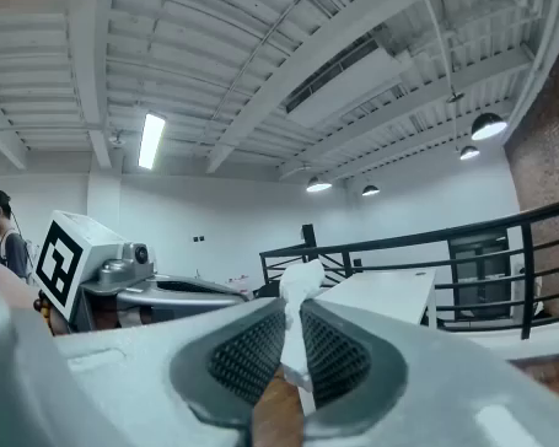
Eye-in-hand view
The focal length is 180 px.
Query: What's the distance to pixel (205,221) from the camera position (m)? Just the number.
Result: 3.56
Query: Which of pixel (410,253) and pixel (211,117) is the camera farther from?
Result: pixel (410,253)
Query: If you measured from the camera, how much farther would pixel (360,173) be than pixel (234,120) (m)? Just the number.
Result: 3.87
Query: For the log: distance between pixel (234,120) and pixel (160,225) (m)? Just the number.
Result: 2.19
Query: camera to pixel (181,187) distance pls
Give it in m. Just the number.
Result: 3.33
